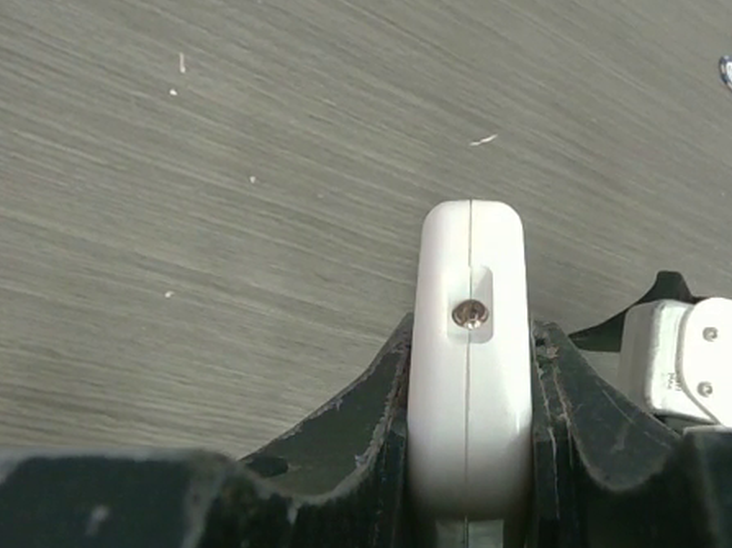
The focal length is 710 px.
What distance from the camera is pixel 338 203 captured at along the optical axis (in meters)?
0.394

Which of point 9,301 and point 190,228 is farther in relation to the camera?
point 190,228

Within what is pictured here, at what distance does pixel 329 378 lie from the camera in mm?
365

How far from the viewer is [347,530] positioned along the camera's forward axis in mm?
63

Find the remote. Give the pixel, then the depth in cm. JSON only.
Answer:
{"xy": [469, 323], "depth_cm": 9.9}

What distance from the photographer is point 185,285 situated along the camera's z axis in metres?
0.346

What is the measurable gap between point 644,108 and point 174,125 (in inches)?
14.59

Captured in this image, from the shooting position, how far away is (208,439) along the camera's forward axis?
333 mm

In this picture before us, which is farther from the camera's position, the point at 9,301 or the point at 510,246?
the point at 9,301

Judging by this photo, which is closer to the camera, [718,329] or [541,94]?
[718,329]

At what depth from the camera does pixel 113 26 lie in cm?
36.4

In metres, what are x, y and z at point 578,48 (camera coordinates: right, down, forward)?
(0.165, -0.176, 0.525)

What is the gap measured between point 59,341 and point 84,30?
0.147 m

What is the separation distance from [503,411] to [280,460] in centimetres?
2.9

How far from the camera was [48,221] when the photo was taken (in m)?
0.328

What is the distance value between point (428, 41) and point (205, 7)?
141 mm

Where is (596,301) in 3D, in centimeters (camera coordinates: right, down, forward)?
(15.7, 1.9, 46.4)

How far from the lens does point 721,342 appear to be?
23.3cm
